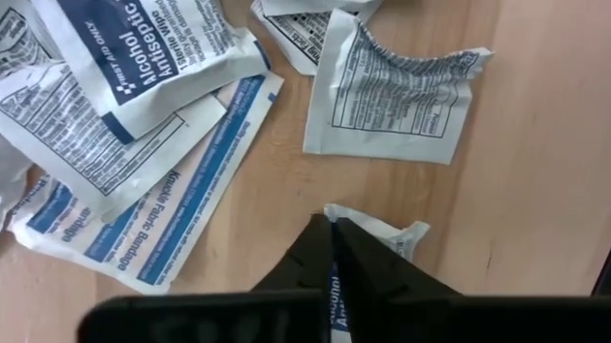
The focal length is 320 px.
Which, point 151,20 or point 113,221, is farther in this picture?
point 113,221

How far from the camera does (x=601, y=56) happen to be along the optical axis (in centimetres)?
10.0

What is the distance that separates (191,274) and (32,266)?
0.06 m

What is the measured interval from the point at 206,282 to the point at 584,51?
0.15 metres

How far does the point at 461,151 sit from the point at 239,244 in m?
0.09

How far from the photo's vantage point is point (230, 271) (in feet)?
0.38

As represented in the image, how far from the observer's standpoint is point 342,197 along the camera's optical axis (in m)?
0.11

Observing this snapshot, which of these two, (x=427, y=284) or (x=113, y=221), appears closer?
(x=427, y=284)

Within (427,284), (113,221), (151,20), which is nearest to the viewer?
(427,284)

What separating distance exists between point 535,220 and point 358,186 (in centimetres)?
7.0

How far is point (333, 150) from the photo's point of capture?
0.10 meters

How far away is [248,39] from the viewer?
91 millimetres

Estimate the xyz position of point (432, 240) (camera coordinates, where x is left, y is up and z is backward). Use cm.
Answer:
(-4.8, -2.6, -11.7)

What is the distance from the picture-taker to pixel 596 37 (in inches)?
3.86

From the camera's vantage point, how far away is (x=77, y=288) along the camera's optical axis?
11.6 cm

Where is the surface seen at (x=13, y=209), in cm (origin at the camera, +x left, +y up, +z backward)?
(9.5, -1.2, -10.2)

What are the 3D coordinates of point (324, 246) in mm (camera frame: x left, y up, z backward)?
(-5, -19, -81)

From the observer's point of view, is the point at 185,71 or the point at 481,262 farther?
the point at 481,262

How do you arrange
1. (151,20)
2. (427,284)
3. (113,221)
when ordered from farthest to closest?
(113,221), (151,20), (427,284)

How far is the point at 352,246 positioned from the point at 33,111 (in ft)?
0.32

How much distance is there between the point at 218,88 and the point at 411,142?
0.06 m

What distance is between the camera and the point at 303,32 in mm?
90

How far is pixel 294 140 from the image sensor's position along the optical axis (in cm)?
10.4
